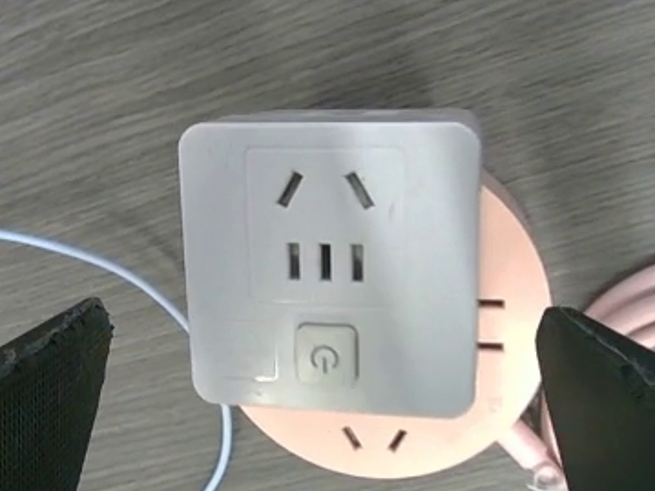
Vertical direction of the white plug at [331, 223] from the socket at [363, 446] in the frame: up
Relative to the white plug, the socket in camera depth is farther.
